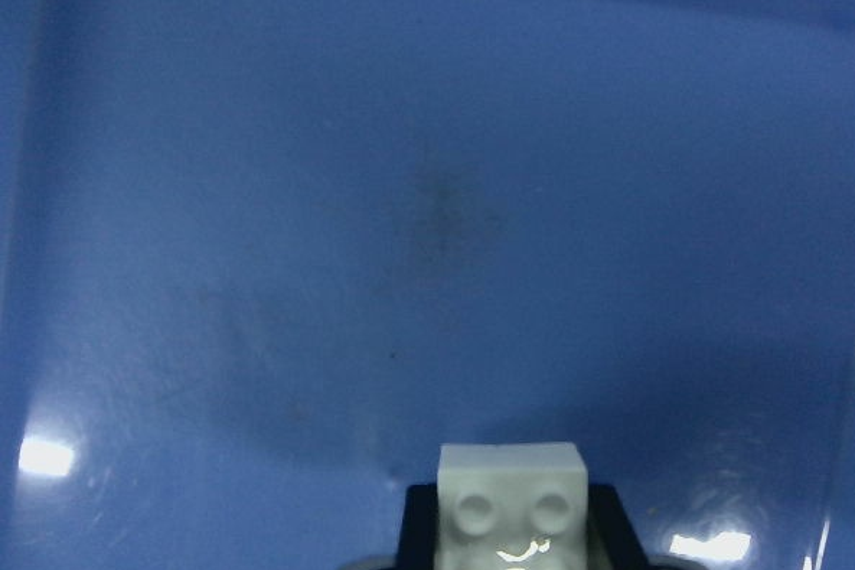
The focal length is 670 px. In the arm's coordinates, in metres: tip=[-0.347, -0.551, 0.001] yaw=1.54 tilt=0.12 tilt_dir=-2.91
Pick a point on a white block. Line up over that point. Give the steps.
White block: at (511, 554)
Spot straight below the gripper: (517, 519)
Error right in the image ≈ -0.002 m
Error up in the image ≈ -0.002 m
Image right, in the arm's axes = (cos(yaw), sin(yaw)) = (cos(1.54), sin(1.54)) = (0.031, 1.000)
Image up, in the arm's axes = (-sin(yaw), cos(yaw)) = (-1.000, 0.031)
Move = error right × image right + error up × image up = -0.002 × (0.031, 1.000) + (-0.002) × (-1.000, 0.031) = (0.002, -0.002) m
Target = tip + move = (-0.347, -0.551) + (0.002, -0.002) = (-0.345, -0.553) m
Length of the move = √(0.002² + (-0.002)²) = 0.003 m
Lined up before the move (within 0.02 m)? 0.003 < 0.02, so yes
